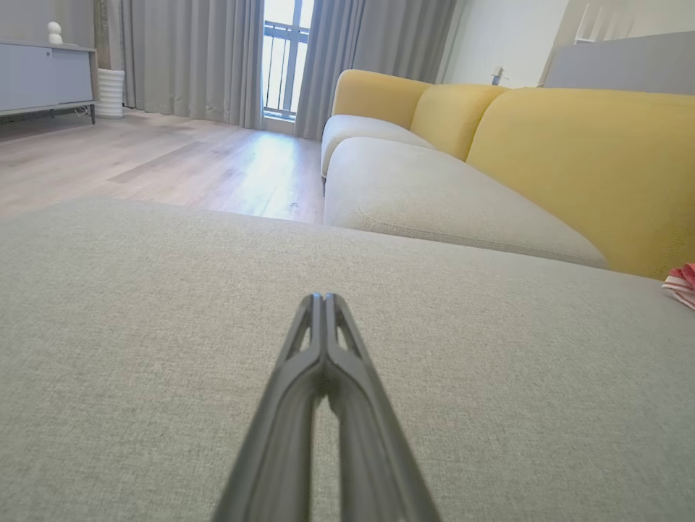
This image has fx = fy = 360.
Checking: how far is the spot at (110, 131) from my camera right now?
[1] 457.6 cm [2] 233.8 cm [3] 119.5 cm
2
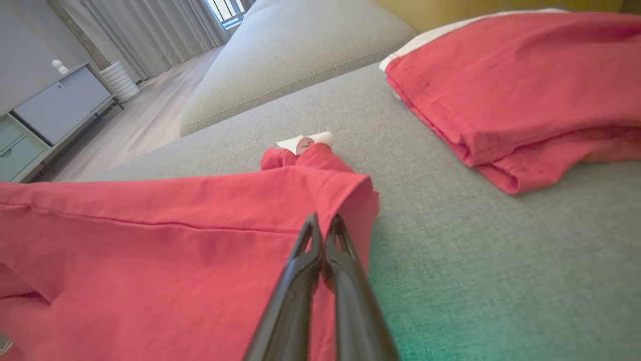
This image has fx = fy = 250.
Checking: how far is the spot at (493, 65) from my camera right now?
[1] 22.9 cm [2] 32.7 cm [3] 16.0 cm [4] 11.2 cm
3
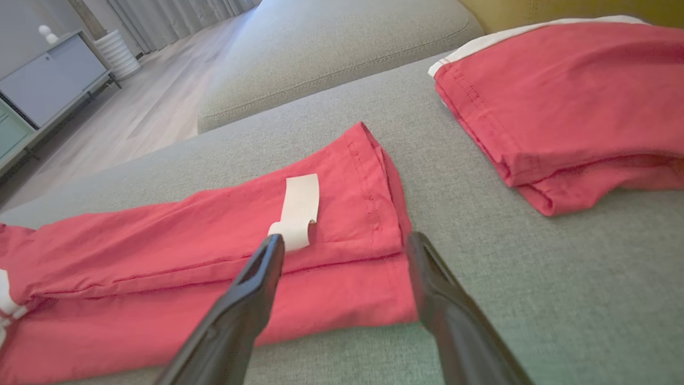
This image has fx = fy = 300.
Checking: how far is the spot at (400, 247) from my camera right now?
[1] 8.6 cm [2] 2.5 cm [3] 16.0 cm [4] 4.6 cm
3
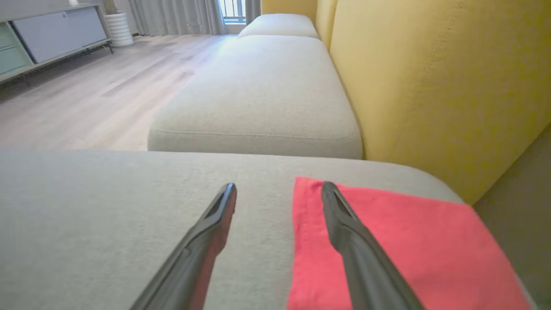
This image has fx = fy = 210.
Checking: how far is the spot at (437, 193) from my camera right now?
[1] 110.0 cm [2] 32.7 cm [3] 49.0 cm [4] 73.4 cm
2
